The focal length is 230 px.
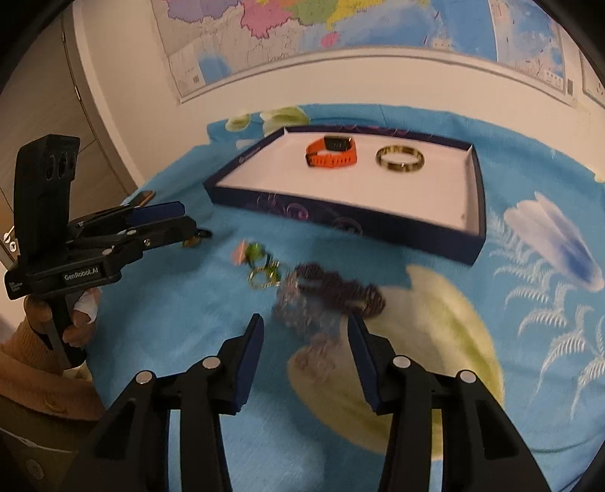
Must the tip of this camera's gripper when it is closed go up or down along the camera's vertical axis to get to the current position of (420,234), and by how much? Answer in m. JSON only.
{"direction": "up", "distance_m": 0.057}

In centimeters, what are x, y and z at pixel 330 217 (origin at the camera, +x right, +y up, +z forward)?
(2.2, 3.7, 19.0)

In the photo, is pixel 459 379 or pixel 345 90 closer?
pixel 459 379

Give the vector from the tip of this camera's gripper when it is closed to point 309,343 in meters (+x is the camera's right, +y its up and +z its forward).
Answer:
(0.003, -0.014, 0.010)

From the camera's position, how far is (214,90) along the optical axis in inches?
17.43

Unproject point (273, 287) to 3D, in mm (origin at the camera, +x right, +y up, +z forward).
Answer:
(-23, -19, 173)

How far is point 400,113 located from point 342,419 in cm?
40.6

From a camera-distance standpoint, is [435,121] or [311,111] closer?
[435,121]

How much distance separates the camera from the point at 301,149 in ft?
1.08

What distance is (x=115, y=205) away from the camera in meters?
0.97

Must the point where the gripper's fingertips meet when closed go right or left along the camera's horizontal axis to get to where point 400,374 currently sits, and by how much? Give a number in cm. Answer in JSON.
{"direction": "right", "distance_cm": 3.3}

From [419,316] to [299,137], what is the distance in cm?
33.1

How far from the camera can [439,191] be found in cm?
20.4

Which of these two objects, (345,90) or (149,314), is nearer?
(149,314)

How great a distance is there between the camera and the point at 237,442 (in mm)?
102

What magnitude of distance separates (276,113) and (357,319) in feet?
1.53

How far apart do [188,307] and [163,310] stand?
31mm

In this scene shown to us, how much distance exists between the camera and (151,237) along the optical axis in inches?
5.21

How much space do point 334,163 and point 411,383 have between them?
255 millimetres

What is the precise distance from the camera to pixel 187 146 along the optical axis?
667 millimetres

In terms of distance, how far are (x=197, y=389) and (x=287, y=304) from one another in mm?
103

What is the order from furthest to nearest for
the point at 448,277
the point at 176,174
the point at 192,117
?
the point at 192,117 → the point at 176,174 → the point at 448,277

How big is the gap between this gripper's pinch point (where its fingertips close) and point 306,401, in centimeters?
4.5

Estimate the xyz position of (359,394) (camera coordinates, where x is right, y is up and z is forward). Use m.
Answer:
(0.031, -0.073, 0.111)

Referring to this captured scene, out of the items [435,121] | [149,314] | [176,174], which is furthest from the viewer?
[176,174]

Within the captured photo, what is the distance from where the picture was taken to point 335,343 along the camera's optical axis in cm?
13.5

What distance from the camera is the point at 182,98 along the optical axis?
1.643ft
